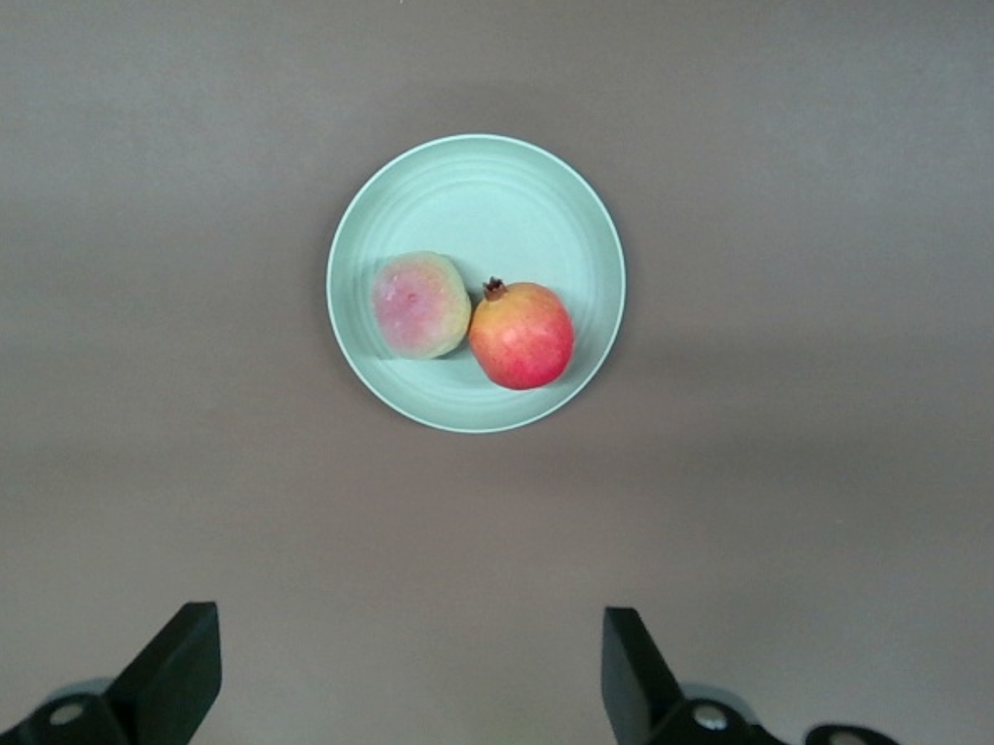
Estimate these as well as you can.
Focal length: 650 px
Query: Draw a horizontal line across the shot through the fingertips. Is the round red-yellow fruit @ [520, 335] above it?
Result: Yes.
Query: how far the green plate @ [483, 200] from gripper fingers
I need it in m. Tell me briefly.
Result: roughly 0.388 meters
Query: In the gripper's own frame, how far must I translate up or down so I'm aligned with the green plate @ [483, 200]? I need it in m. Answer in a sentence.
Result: Move 0.160 meters up.
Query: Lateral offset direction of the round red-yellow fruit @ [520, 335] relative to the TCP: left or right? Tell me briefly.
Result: The round red-yellow fruit @ [520, 335]? right.
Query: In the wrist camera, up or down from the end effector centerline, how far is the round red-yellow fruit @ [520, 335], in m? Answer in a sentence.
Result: Moving 0.060 meters up aligns it.
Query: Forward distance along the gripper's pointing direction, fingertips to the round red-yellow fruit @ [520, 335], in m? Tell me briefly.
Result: Looks like 0.296 meters.
